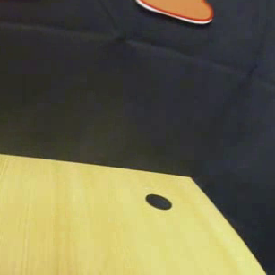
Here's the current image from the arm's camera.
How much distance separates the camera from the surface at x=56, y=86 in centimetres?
51.7 cm

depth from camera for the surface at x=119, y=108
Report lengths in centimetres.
56.9 cm

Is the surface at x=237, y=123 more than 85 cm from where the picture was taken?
no

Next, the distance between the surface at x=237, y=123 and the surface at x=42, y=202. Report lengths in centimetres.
47.4 cm

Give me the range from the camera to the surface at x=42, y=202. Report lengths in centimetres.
43.3 cm

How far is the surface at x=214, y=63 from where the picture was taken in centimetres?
57.0 cm

